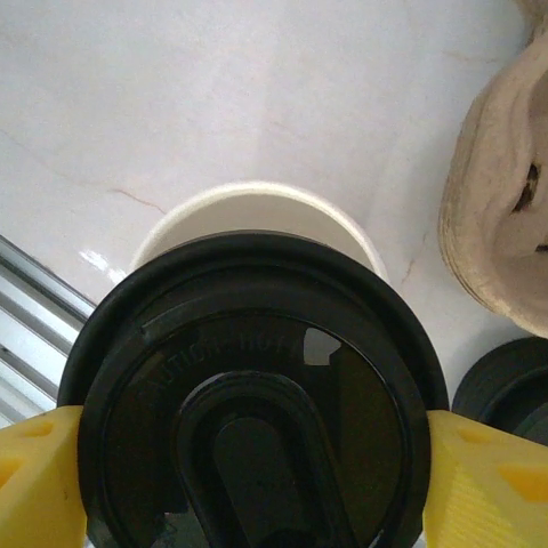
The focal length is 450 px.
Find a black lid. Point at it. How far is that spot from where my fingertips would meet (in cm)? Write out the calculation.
Where the fingertips would meet: pixel (257, 434), depth ≈ 9.4 cm
Black lid: pixel (267, 376), depth ≈ 8.1 cm
Forward = object depth - fingertip depth = 8.1 - 9.4 = -1.3 cm
Right of the fingertips ≈ 0.2 cm
Down from the fingertips ≈ -1.5 cm
Total distance = √(forward² + right² + down²) = √((-1.3)² + 0.2² + (-1.5)²) = 2.0 cm
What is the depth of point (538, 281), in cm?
16.1
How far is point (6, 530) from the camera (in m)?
0.061
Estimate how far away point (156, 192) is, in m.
0.256
